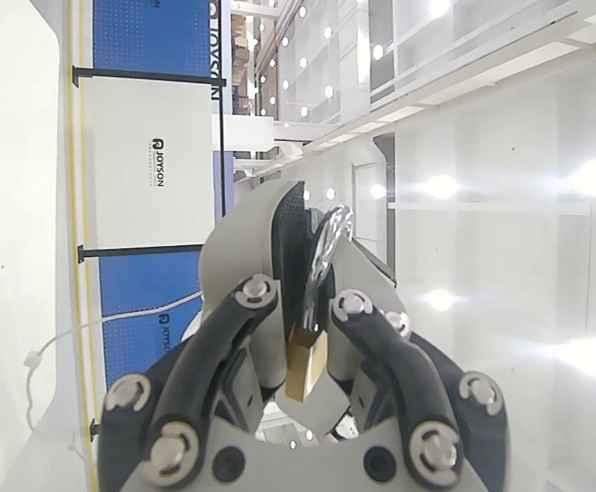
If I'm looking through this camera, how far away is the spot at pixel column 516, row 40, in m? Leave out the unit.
5.44

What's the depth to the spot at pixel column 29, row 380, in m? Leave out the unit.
0.52

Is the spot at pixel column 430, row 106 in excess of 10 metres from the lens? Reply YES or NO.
NO

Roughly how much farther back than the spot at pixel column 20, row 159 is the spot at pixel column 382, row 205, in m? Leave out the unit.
7.76

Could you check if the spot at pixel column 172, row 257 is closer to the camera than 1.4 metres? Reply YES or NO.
NO

